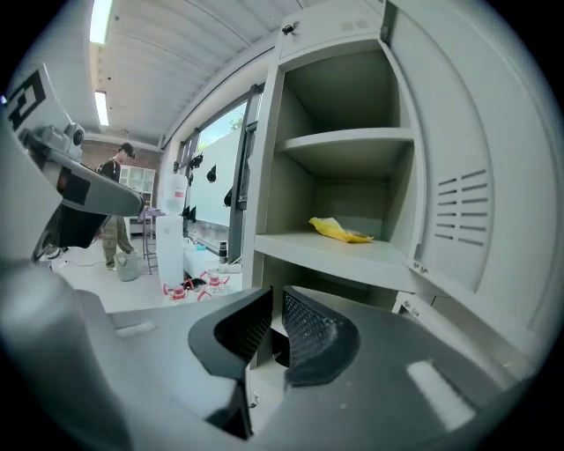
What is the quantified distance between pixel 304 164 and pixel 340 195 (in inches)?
9.34

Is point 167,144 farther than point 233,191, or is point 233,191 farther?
point 167,144

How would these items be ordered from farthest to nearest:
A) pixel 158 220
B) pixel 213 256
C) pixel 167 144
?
1. pixel 167 144
2. pixel 213 256
3. pixel 158 220

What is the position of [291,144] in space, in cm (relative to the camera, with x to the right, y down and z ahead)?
(2.2, -16.7, 26.4)

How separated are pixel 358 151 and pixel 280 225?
258mm

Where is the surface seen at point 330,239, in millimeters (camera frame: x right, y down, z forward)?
(112, 40, 293)

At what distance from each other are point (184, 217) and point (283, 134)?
2.61m

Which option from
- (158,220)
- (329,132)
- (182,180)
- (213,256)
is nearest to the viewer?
(329,132)

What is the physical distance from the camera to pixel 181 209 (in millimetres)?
1290

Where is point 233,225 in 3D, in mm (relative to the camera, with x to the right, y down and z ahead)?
(-483, 42, 1327)

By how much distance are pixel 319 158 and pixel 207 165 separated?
2067mm

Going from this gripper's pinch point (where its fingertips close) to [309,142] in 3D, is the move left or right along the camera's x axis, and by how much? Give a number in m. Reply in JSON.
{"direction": "right", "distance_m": 0.065}

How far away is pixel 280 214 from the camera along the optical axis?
35.6cm

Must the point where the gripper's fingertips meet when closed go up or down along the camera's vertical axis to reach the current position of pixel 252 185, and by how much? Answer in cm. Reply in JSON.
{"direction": "up", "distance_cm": 12.4}

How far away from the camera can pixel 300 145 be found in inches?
10.04

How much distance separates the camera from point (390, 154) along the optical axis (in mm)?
224

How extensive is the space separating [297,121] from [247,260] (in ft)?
1.39

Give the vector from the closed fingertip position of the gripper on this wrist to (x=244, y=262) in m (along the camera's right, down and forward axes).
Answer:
(-0.068, 0.032, 0.158)

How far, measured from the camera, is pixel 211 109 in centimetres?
162.4

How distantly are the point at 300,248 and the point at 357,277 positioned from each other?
89 millimetres

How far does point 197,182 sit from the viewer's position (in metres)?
2.00

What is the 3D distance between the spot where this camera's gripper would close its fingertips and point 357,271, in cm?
11.6

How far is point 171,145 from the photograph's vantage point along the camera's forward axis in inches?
96.38

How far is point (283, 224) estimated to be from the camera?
37.2cm

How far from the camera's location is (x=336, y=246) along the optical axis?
0.22 meters

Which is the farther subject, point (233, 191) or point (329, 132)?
point (233, 191)

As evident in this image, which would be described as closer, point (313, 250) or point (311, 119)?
point (313, 250)
